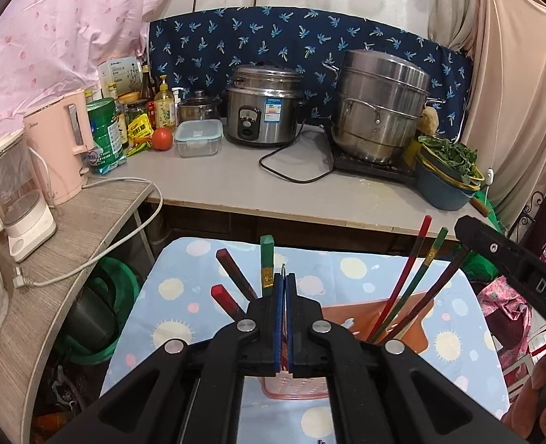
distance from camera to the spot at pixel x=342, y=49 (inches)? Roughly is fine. About 28in
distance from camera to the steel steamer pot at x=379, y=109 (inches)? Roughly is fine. About 20in
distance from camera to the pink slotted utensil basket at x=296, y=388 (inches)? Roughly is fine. About 8in
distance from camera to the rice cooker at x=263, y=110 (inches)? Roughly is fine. About 25in
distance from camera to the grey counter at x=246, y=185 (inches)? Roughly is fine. About 22in
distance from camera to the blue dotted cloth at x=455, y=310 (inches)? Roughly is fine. About 13in
